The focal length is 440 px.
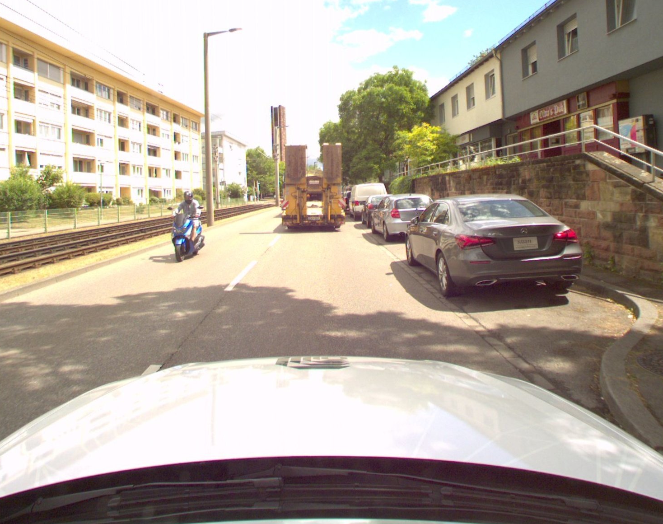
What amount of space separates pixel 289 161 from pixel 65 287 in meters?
10.6

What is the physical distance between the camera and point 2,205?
75.5 feet

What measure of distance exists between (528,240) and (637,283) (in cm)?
172

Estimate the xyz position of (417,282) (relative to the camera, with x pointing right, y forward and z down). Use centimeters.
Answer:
(143, 769, 30)

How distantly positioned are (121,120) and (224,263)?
148 ft

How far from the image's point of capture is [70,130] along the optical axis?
37012 mm

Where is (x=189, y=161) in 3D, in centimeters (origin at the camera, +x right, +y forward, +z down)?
(-2160, 6390, -1486)

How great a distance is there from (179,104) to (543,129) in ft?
173

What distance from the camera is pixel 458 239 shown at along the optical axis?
6080mm

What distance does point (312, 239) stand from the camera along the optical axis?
1479cm

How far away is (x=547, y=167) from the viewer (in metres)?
8.72

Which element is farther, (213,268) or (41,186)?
(41,186)

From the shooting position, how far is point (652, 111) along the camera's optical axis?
12472 mm

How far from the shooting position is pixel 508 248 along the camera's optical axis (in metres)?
5.44

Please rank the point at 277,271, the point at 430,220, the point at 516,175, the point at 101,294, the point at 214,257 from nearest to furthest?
the point at 101,294 < the point at 430,220 < the point at 277,271 < the point at 516,175 < the point at 214,257

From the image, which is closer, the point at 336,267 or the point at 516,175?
the point at 336,267

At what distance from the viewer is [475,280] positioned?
5.93 meters

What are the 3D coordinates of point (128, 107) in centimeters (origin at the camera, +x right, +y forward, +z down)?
(-2307, 4622, -1711)

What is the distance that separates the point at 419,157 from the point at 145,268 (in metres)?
15.4

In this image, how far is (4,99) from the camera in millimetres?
30018

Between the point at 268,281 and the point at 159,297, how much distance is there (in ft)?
6.25

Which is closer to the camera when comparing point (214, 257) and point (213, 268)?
point (213, 268)

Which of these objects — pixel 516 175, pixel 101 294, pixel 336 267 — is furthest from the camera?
pixel 516 175
